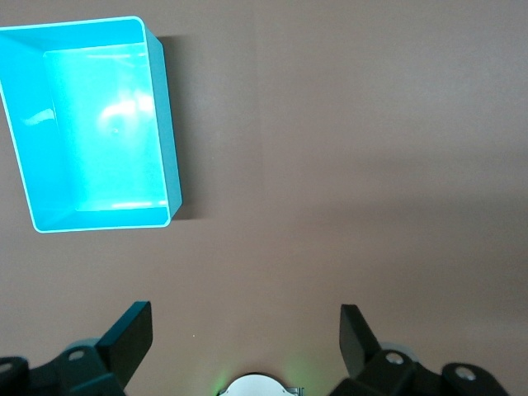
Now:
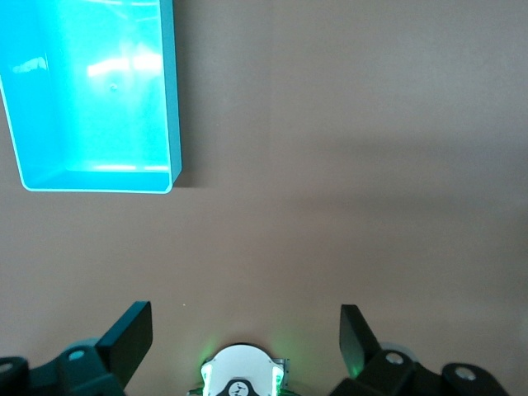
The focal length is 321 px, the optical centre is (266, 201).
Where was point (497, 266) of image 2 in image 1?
[511, 277]
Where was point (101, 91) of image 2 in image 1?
[104, 136]
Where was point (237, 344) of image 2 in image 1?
[249, 374]
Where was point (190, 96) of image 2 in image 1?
[186, 133]
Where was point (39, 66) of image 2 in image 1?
[48, 117]
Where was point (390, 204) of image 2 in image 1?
[390, 221]
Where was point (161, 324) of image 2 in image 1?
[172, 357]
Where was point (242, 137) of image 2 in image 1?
[238, 167]
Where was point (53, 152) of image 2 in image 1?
[62, 195]
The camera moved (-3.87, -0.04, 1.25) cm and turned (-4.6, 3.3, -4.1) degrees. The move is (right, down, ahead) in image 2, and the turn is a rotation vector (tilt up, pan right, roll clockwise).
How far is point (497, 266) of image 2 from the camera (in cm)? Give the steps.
Match in image 1: (511, 277)
Lens distortion: small
With the camera's turn undone = (511, 277) rotated by (4.6, -3.3, 4.1) degrees = (474, 263)
Parallax in x = 474 − 497 = -23 px
Pixels from centre = 474 − 266 = 208 px
Depth = (focal length × move right − pixels from centre × move ahead) / parallax = (321 × (-3.87) − 208 × 1.25) / (-23) = (-1242.27 − 260) / (-23) = -1502.27 / (-23) = 65.3 cm
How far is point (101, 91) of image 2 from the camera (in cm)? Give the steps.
Match in image 1: (104, 136)
Lens distortion: small
With the camera's turn undone = (104, 136) rotated by (4.6, -3.3, 4.1) degrees = (83, 93)
Parallax in x = 83 − 101 = -18 px
Pixels from centre = 83 − 266 = -183 px
Depth = (focal length × move right − pixels from centre × move ahead) / parallax = (321 × (-3.87) − (-183) × 1.25) / (-18) = (-1242.27 − (-228.75)) / (-18) = -1013.52 / (-18) = 56.3 cm
